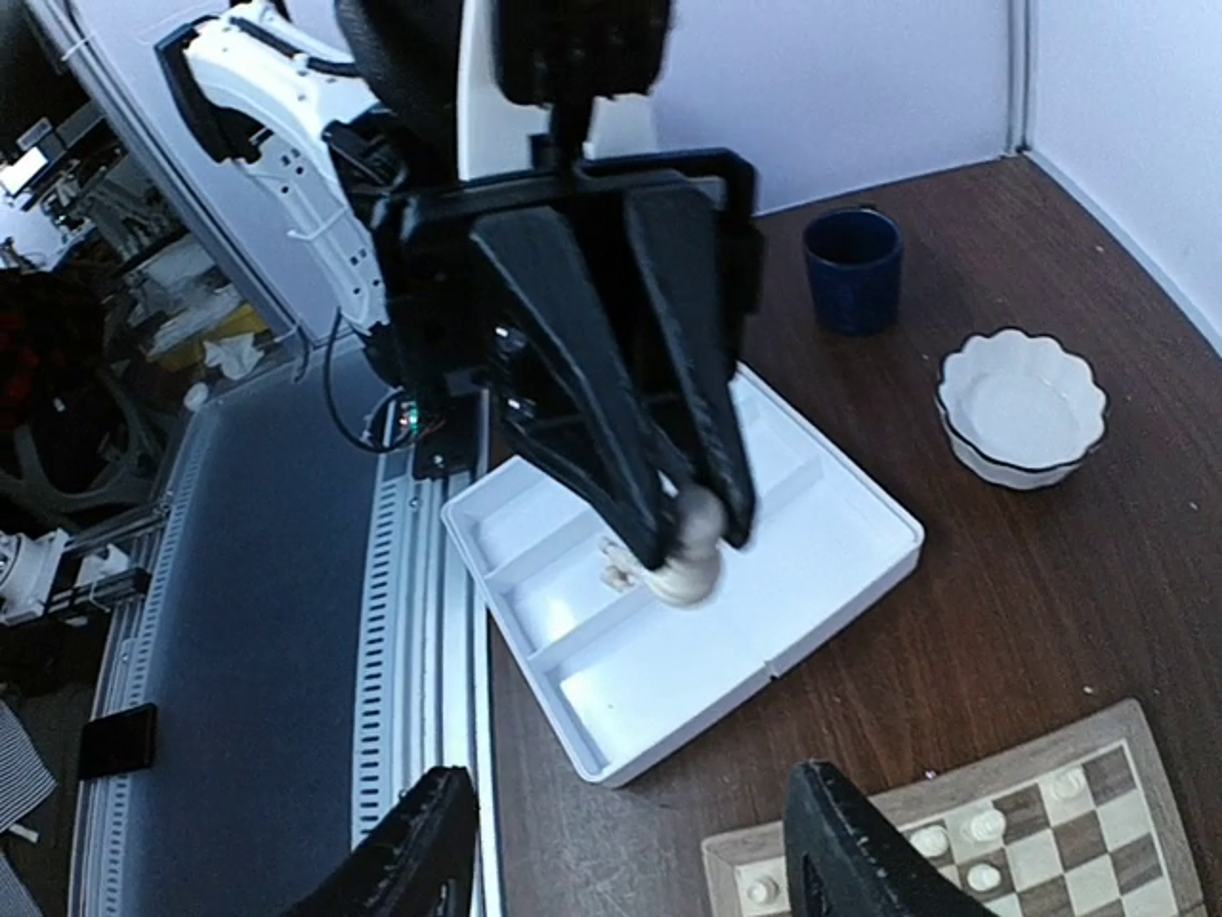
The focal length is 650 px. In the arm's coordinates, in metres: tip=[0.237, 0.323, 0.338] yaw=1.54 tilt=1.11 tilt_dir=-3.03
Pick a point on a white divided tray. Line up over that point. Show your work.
White divided tray: pixel (631, 673)
Where the gripper would land: (771, 860)
Error right in the picture ≈ -0.088 m
Error up in the picture ≈ 0.138 m
Picture right, in the arm's axes = (cos(yaw), sin(yaw)) = (cos(1.54), sin(1.54)) = (0.031, 1.000)
Picture up, in the arm's axes = (-sin(yaw), cos(yaw)) = (-1.000, 0.031)
Move = error right × picture right + error up × picture up = -0.088 × (0.031, 1.000) + 0.138 × (-1.000, 0.031) = (-0.141, -0.084) m
Target = tip + move = (0.237, 0.323) + (-0.141, -0.084) = (0.096, 0.239) m
Length of the move = √((-0.141)² + (-0.084)²) = 0.164 m
Lined up to begin with (within 0.02 m)? 0.164 ≥ 0.02, so no
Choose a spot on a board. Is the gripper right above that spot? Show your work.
Board: pixel (1093, 845)
Where the gripper would land: (771, 860)
Error right in the picture ≈ 0.192 m
Error up in the picture ≈ -0.032 m (as if seen from straight overhead; perspective puts the point's pixel above the landing spot)
Picture right, in the arm's axes = (cos(yaw), sin(yaw)) = (cos(1.54), sin(1.54)) = (0.031, 1.000)
Picture up, in the arm's axes = (-sin(yaw), cos(yaw)) = (-1.000, 0.031)
Move = error right × picture right + error up × picture up = 0.192 × (0.031, 1.000) + (-0.032) × (-1.000, 0.031) = (0.038, 0.191) m
Target = tip + move = (0.237, 0.323) + (0.038, 0.191) = (0.275, 0.514) m
Length of the move = √(0.038² + 0.191²) = 0.195 m
Lined up (within 0.02 m)? 0.195 ≥ 0.02, so no
